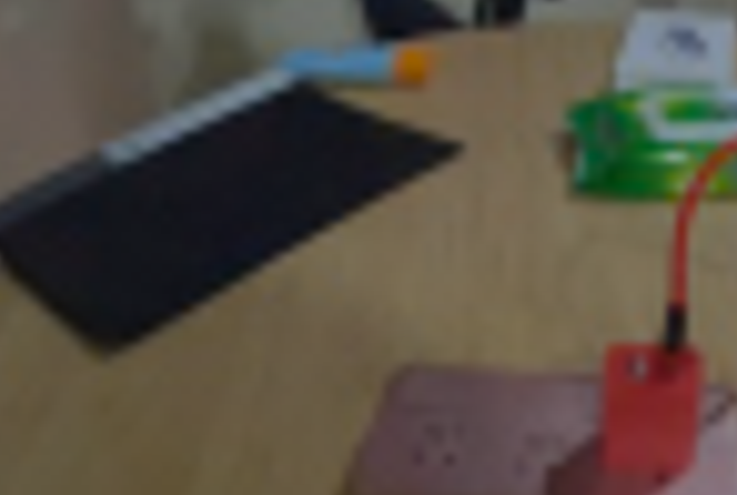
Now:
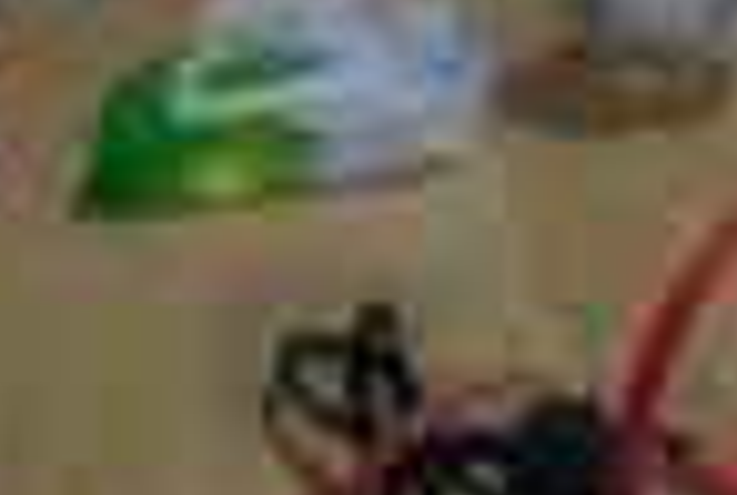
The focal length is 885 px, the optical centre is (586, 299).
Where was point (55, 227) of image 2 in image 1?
[561, 201]
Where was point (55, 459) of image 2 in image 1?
[639, 333]
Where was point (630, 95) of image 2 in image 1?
out of view
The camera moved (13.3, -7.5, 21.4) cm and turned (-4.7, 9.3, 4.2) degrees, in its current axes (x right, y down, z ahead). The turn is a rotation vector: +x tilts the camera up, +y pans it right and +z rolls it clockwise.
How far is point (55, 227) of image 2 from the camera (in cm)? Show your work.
In image 1: (561, 201)
Lens distortion: too large to triangulate
Estimated depth ≈ 36.4 cm
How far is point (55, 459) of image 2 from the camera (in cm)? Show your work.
In image 1: (639, 333)
Lens distortion: too large to triangulate
Estimated depth ≈ 26.1 cm
